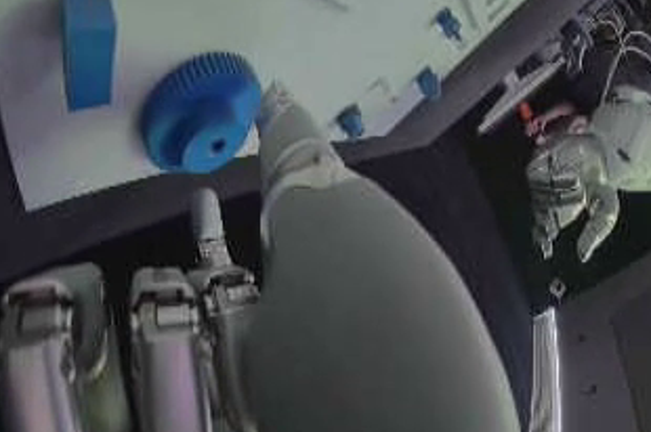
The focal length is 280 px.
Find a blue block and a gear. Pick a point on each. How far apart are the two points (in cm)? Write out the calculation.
Blue block: at (91, 38), depth ≈ 5.0 cm
Gear: at (200, 114), depth ≈ 11.5 cm
Difference across the image ≈ 1.0 cm
Depth difference = 11.5 − 5.0 = 6.5 cm
Straight-line distance = √(difference across the image² + depth difference²) = √(1.0² + 6.5²) = 6.6 cm
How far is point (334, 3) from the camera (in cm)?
12.0
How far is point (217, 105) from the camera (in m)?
0.117
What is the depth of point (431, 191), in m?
1.398
